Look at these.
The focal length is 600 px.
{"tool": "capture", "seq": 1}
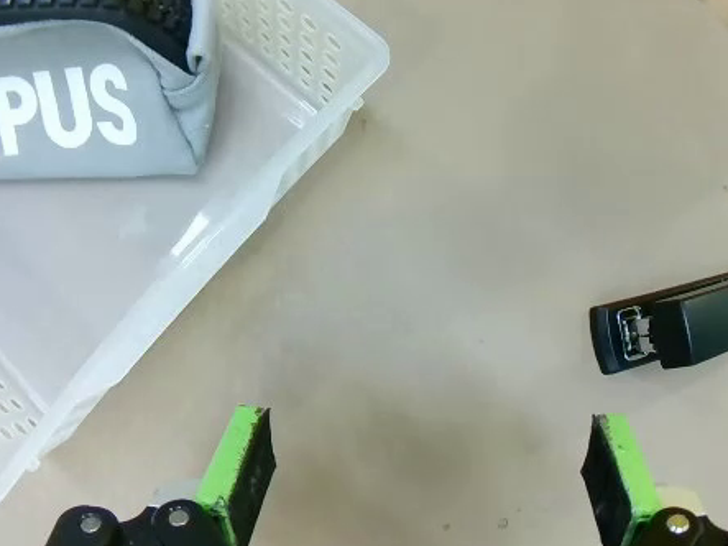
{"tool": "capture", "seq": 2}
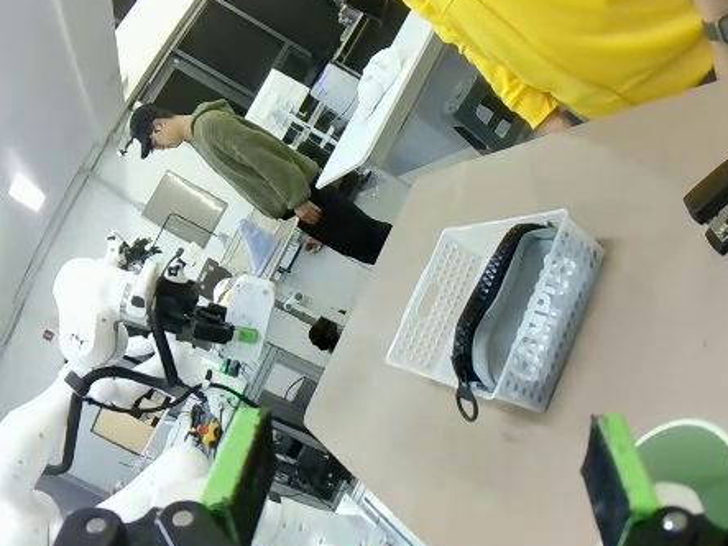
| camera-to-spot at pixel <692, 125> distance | 59.4 cm. |
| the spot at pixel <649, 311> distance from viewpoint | 55.8 cm. |
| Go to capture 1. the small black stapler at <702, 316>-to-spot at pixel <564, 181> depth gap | 5.2 cm. |
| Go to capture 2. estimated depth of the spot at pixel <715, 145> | 54.4 cm. |
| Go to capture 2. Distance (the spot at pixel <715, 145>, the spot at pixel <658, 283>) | 16.1 cm. |
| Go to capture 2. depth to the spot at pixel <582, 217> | 76.0 cm. |
